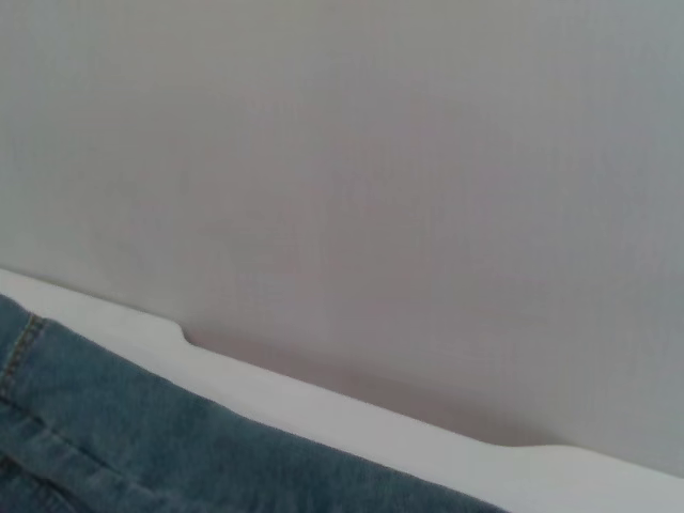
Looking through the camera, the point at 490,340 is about 0.45 m away.
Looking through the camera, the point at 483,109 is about 0.38 m away.
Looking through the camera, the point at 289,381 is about 0.54 m away.
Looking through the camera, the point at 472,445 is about 0.45 m away.
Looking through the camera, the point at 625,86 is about 0.33 m away.
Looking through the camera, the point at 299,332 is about 0.55 m away.
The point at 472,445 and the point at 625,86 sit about 0.25 m from each other.
